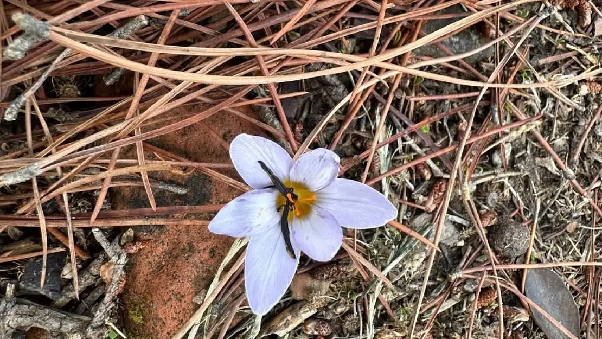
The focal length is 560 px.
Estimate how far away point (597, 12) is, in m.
0.20
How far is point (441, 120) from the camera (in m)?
0.19
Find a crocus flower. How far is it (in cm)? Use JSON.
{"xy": [299, 210], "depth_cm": 16.1}
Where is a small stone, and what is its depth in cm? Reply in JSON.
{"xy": [50, 279], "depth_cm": 16.9}
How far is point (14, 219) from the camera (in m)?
0.16
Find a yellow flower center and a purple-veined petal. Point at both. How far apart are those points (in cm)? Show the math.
Yellow flower center: pixel (300, 202), depth: about 16.1 cm
Purple-veined petal: pixel (268, 269), depth: about 15.1 cm
Offset across the image: about 2.0 cm
Depth offset = 16.1 - 15.1 = 1.0 cm
Total distance = sqrt(offset across the image^2 + depth offset^2) = sqrt(2.0^2 + 1.0^2) = 2.2 cm
